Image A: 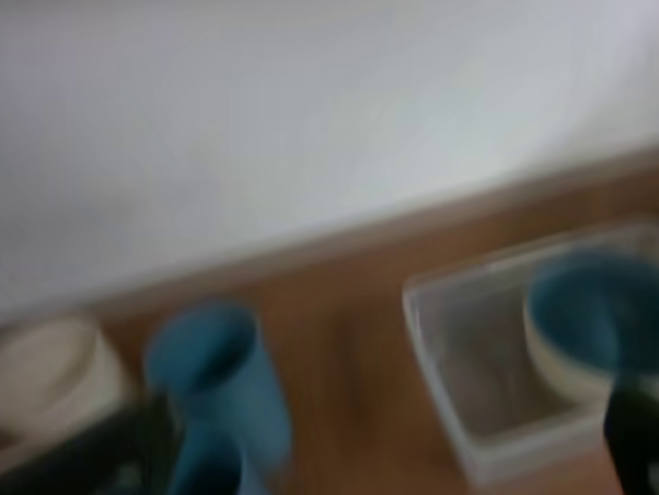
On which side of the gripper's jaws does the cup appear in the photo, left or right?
Left

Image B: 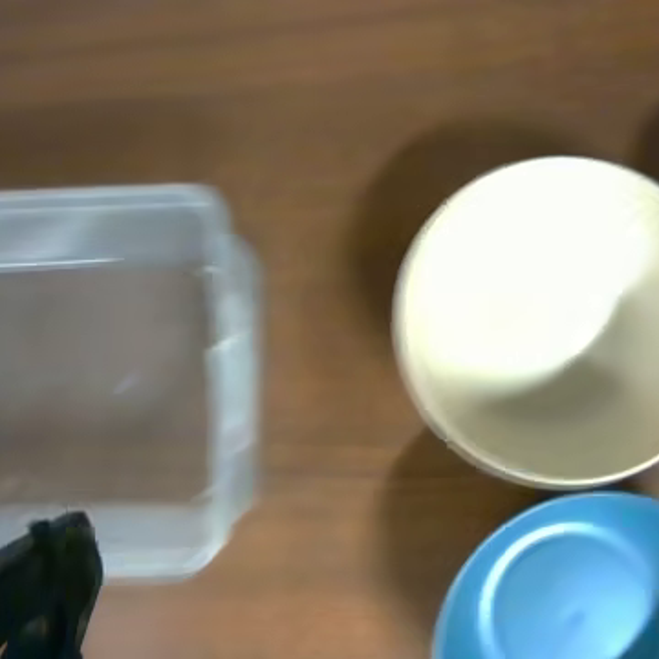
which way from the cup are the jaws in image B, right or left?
Left

